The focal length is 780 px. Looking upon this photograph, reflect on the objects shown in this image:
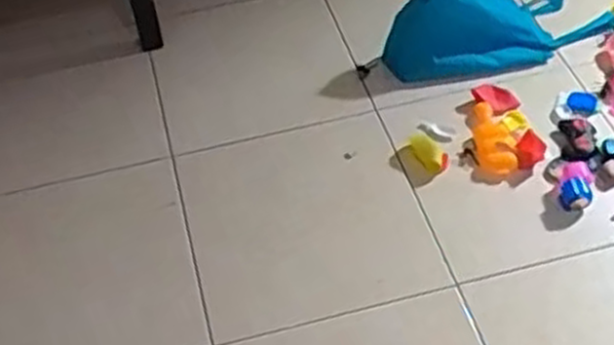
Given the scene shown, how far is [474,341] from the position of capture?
126.9 cm

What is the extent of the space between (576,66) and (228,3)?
30.92 inches

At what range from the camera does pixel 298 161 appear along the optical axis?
1.503 metres

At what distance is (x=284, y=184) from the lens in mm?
1482

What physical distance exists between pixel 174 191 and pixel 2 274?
1.110 ft

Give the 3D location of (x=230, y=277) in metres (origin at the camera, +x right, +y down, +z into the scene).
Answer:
(-0.136, 0.186, 1.387)

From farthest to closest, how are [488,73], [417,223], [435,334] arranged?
1. [488,73]
2. [417,223]
3. [435,334]

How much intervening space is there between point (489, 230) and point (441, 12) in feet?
1.489

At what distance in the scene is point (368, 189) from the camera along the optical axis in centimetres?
145.6

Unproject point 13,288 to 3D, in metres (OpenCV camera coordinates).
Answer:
(-0.508, 0.201, 1.337)

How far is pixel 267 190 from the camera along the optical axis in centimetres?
148.1

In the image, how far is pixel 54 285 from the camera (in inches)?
51.92

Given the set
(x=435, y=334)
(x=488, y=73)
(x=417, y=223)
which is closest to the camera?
(x=435, y=334)

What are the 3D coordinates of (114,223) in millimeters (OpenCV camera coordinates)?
(-350, 93, 1413)

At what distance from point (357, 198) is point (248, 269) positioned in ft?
0.794

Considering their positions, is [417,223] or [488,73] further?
[488,73]

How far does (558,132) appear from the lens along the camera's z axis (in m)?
1.493

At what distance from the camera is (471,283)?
132.1 cm

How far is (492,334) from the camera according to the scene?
50.28 inches

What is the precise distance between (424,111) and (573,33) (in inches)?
16.50

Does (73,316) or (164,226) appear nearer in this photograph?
(73,316)

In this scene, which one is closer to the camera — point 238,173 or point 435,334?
point 435,334

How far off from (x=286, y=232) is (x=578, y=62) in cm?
71.2
